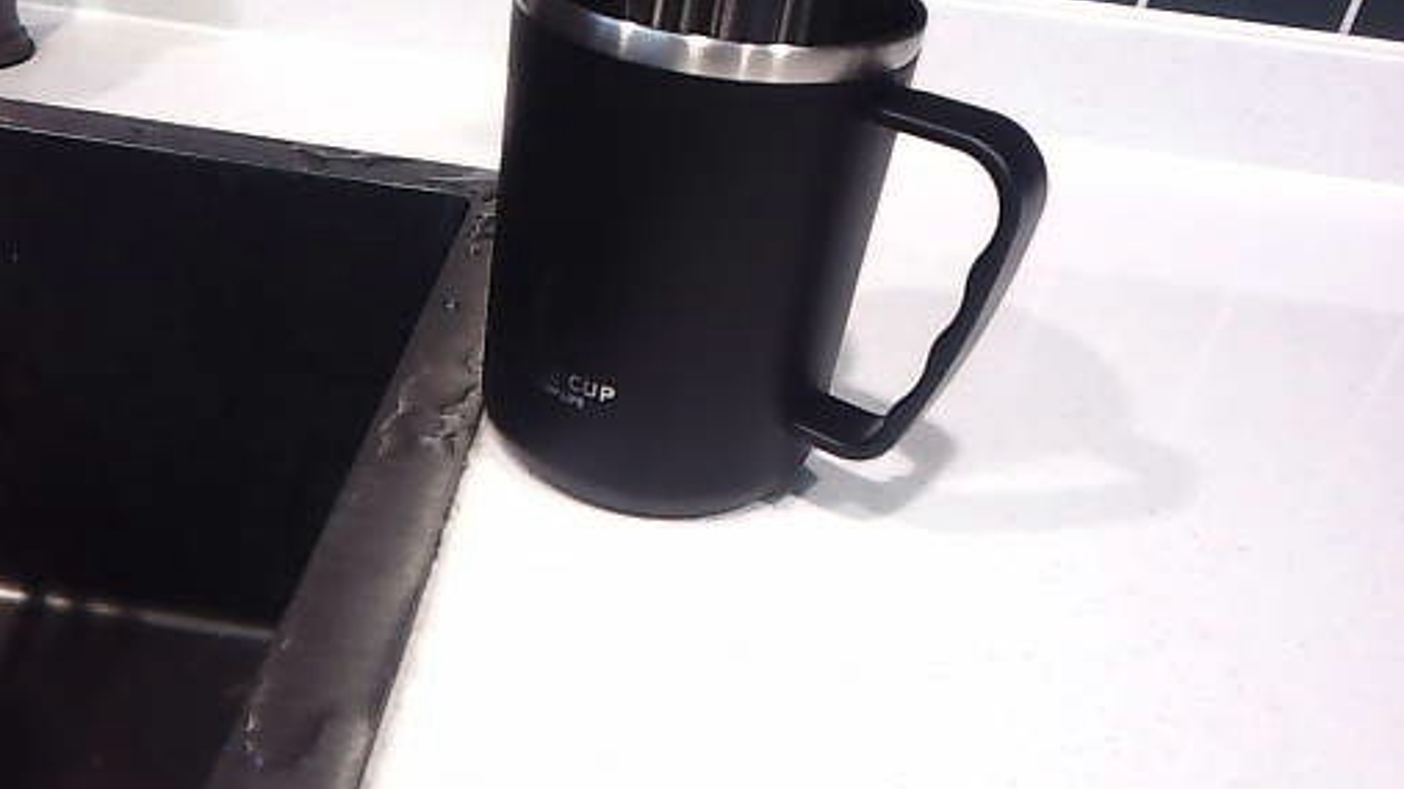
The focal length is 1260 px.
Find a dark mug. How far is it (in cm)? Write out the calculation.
Location: (710, 103)
Edge pixels: (500, 210), (1021, 250)
Apparent size = sqrt((1021 - 500)^2 + (250 - 210)^2) = 523 px
Physical size: about 10.5 cm
Distance from the camera = focal length * physical size / apparent size = 1260 * 10.5 / 523 = 25.3 cm
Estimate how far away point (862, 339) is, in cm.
36.7
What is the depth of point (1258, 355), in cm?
37.9
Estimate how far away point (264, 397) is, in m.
0.461
